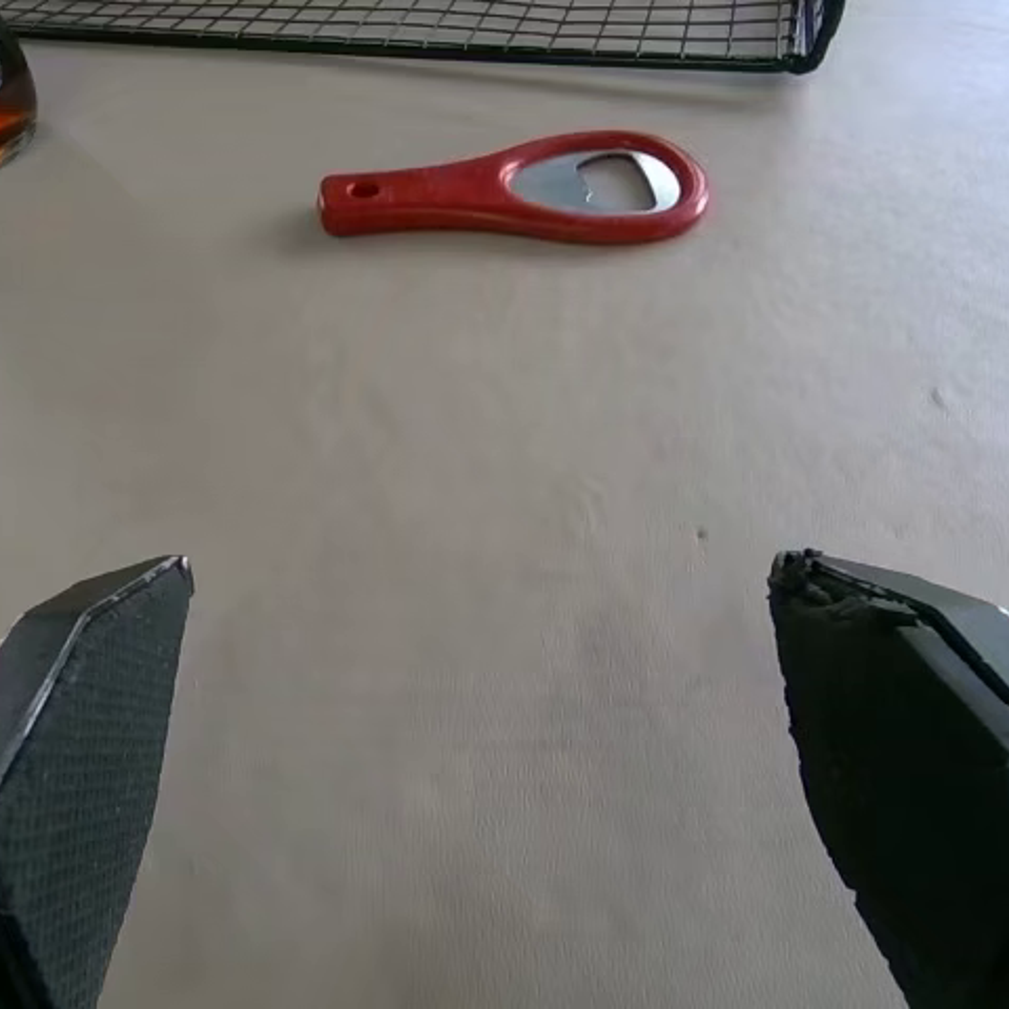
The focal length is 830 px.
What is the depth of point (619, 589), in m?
0.134
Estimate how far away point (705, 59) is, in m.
0.242
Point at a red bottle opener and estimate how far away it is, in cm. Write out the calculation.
Position in the image: (520, 190)
Opposite edges: (320, 187), (707, 187)
Apparent size = 707 - 320 = 387 px
Real size ≈ 9.3 cm
Distance = focal length × real size / apparent size = 830 × 9.3 / 387 = 19.9 cm
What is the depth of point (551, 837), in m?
0.111
